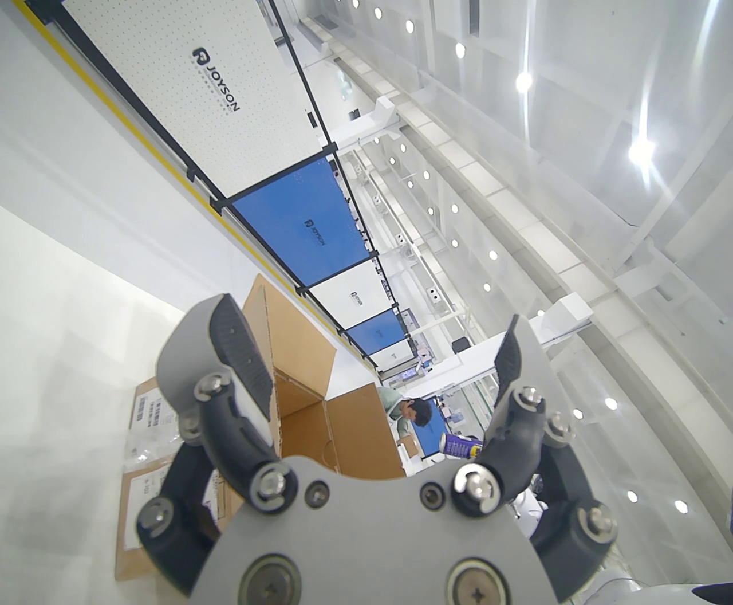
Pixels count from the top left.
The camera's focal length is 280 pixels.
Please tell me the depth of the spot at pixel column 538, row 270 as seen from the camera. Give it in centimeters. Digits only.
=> 553
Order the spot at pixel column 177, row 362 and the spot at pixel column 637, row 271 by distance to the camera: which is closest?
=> spot at pixel column 177, row 362
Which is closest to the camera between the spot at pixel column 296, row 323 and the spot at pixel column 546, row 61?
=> spot at pixel column 296, row 323
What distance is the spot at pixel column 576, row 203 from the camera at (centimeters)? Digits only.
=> 464
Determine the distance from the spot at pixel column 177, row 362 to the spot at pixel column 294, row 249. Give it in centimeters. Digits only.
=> 299
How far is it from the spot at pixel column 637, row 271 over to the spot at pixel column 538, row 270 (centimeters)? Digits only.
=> 163
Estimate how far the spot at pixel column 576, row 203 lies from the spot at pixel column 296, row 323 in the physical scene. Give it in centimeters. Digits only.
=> 579
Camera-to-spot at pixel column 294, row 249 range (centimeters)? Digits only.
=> 291
